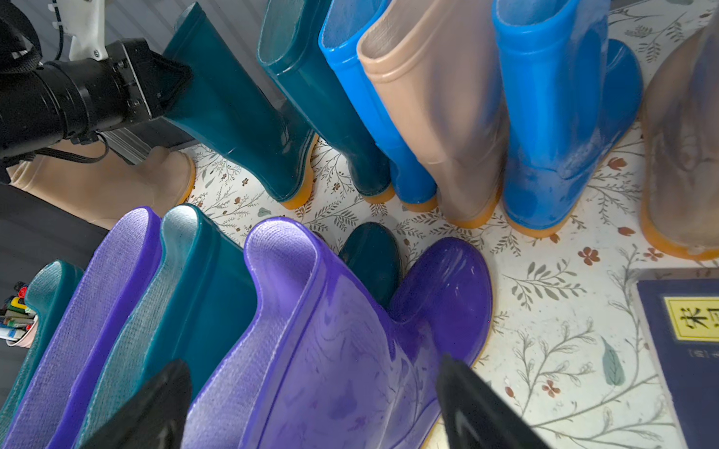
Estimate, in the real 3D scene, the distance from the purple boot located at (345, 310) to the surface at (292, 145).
approx. 36.8 cm
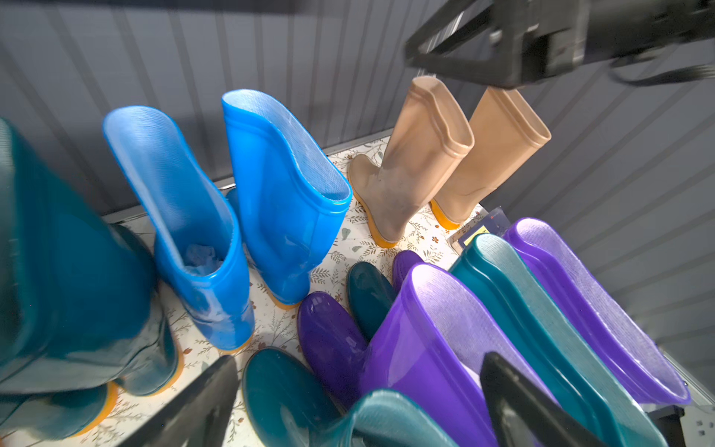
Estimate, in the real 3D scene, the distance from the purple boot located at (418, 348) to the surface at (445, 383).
approx. 2.5 cm
